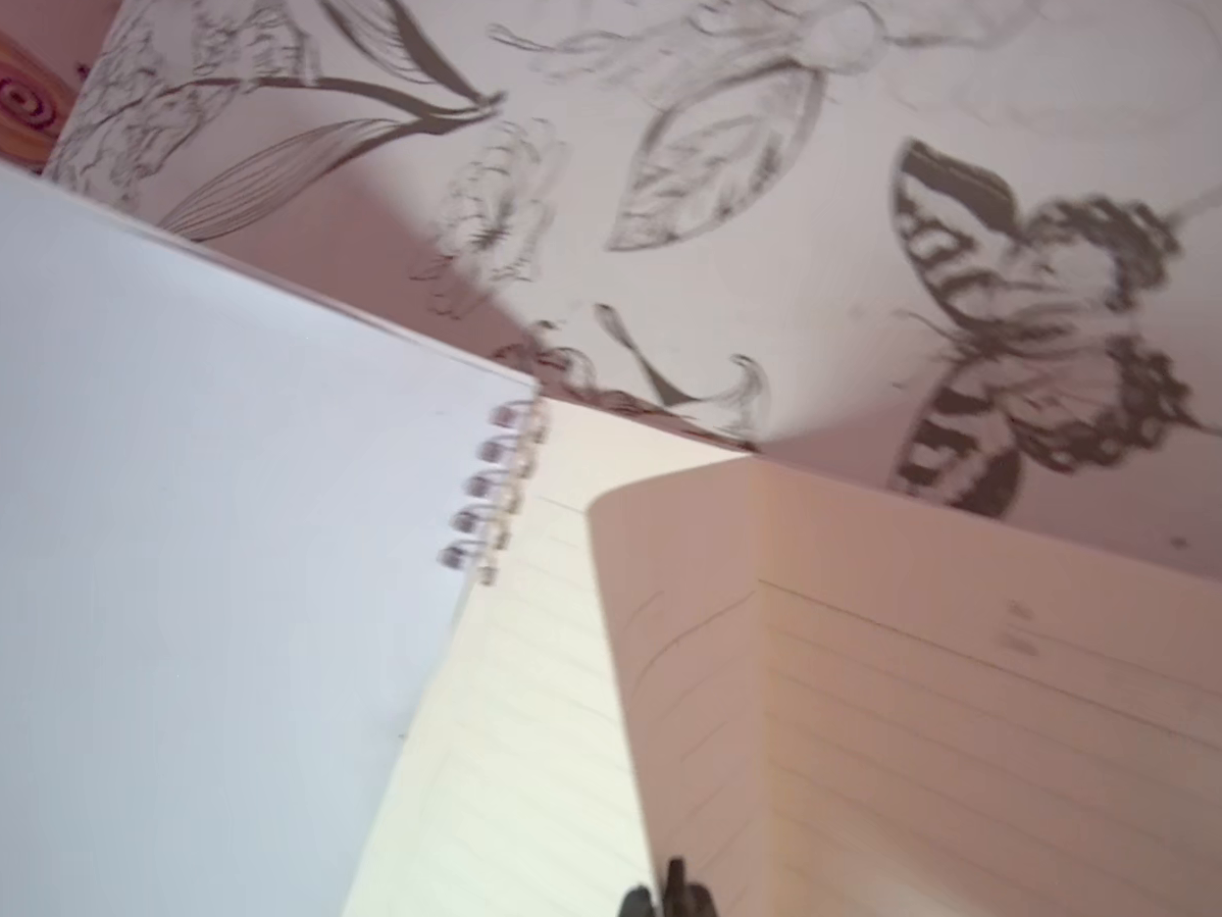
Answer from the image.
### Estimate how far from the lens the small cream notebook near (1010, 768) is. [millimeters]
130 millimeters or so.

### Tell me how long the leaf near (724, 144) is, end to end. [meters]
It's about 0.060 meters long.

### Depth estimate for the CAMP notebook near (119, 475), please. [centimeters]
Maybe 18.1 centimeters.

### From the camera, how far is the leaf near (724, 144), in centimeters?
18.6 centimeters or so.

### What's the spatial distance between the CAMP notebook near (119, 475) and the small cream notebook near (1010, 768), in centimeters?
Around 22.2 centimeters, point to point.

